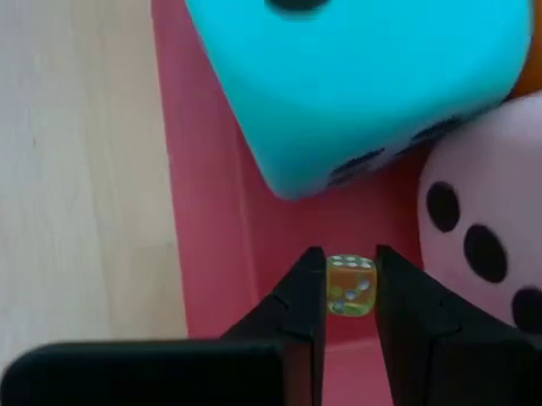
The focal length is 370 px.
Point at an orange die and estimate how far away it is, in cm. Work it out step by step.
Location: (349, 268)
Opposite edges: (351, 255), (351, 316)
Size in pixels = 316 - 255 = 61 px
True size ≈ 1.6 cm
Distance from the camera = focal length · true size / size in pixels = 370 · 1.6 / 61 = 9.7 cm
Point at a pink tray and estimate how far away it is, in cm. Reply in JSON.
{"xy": [246, 231], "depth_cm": 15.1}
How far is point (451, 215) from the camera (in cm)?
10.2
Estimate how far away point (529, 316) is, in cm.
8.3
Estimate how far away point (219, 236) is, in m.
0.153
